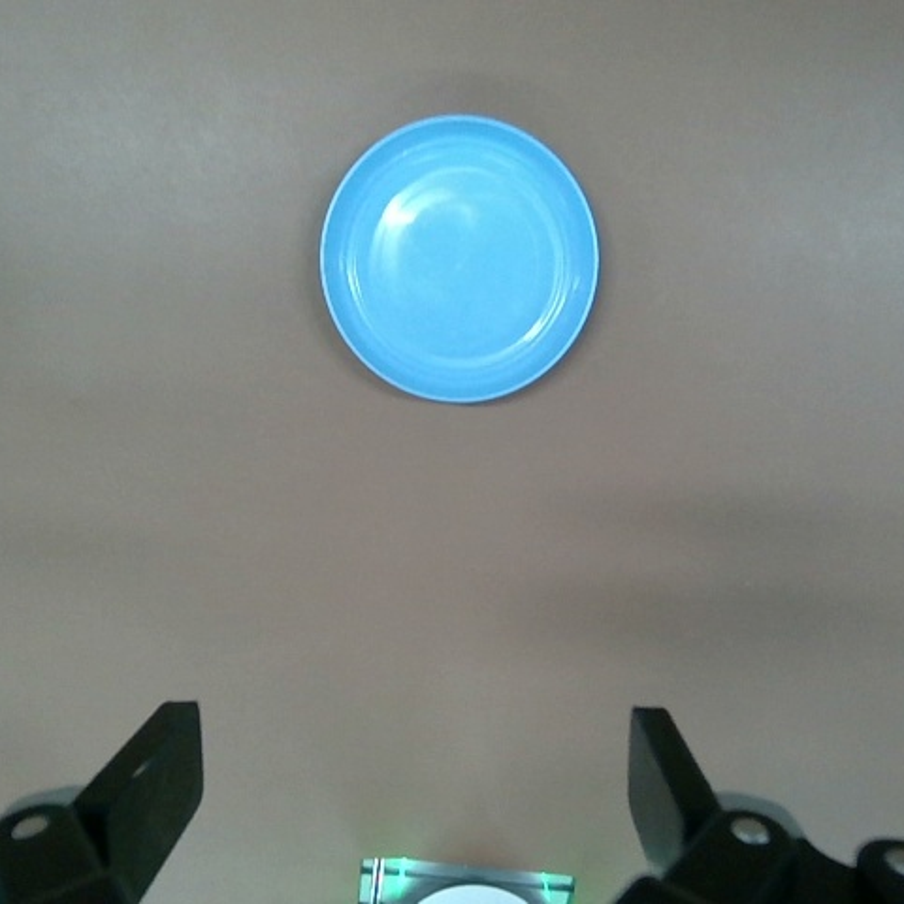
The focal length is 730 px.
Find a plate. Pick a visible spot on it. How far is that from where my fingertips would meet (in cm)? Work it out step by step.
Where the fingertips would meet: at (421, 720), depth ~ 16.4 cm
Plate: at (460, 257), depth ~ 53.5 cm
Ahead = object depth - fingertip depth = 53.5 - 16.4 = 37.1 cm
Right of the fingertips ~ 0.4 cm
Down from the fingertips ~ -20.5 cm
Distance = sqrt(ahead**2 + right**2 + down**2) = sqrt(37.1**2 + 0.4**2 + (-20.5)**2) = 42.4 cm
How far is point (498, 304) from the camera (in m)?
0.54
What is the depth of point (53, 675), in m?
0.61
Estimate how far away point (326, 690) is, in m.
0.62
